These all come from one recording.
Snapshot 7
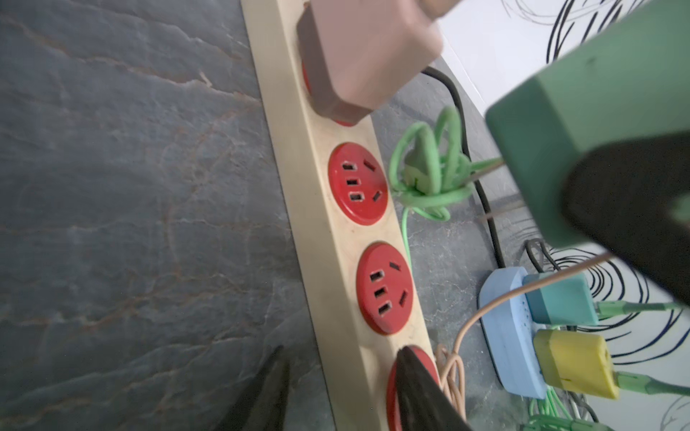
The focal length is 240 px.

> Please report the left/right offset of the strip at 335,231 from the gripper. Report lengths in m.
0.003 meters left.
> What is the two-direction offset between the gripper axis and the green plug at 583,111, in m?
0.053 meters right / 0.084 meters up.
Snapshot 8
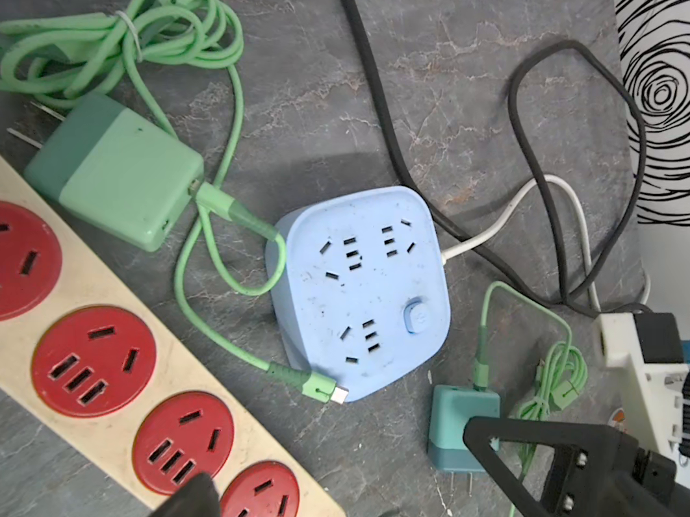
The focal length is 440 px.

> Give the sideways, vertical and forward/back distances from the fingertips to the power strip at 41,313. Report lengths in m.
0.125 meters left / 0.001 meters up / 0.059 meters forward.
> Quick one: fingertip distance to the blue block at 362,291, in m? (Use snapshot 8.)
Around 0.137 meters.
